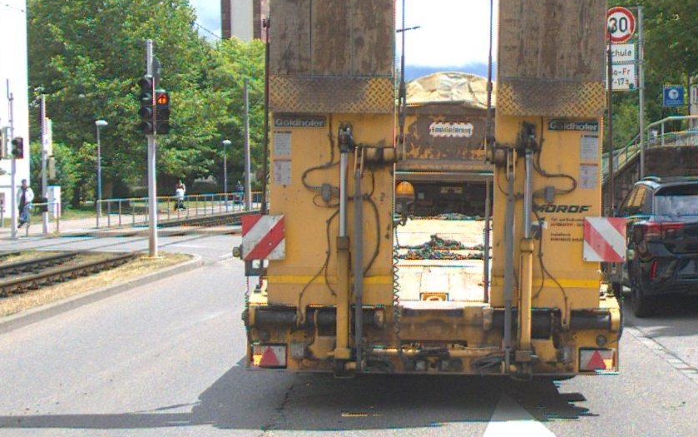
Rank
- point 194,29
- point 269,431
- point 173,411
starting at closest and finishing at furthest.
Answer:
point 269,431 → point 173,411 → point 194,29

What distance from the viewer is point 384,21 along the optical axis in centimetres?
882

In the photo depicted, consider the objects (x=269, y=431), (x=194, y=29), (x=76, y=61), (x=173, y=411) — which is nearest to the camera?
(x=269, y=431)

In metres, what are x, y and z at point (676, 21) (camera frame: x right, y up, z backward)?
(6.31, 3.62, -25.40)

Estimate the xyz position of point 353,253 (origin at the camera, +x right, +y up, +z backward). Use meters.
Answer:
(0.03, -0.22, -8.89)

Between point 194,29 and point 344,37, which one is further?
point 194,29

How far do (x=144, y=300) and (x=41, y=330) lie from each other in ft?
11.3

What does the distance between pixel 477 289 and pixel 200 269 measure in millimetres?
14845

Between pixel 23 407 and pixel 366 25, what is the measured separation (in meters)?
3.41

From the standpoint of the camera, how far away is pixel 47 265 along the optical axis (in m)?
28.0

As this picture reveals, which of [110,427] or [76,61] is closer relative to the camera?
[110,427]

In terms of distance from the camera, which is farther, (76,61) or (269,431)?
(76,61)

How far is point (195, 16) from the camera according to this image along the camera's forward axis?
7074 centimetres

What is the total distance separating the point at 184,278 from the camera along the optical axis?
70.8 ft

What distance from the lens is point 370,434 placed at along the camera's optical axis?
8378 mm

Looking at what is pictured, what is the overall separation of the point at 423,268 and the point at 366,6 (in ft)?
7.84

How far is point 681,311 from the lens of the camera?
51.5 ft

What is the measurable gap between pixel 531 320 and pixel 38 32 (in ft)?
203

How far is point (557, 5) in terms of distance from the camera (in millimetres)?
8751

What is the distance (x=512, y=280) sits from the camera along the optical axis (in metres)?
8.74

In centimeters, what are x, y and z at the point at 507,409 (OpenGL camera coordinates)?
(110, -125, -921)

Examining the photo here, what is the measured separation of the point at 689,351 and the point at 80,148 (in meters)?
55.0

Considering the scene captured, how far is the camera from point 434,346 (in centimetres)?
911
